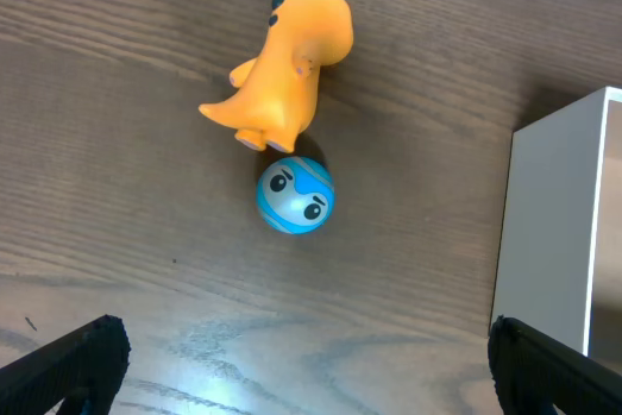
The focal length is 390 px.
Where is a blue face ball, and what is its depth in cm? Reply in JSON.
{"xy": [294, 190], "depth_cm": 26.6}
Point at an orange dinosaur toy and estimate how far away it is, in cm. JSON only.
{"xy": [268, 111], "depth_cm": 27.6}
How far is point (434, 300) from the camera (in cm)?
32.6
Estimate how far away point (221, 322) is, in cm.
30.8
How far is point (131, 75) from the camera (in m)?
0.329
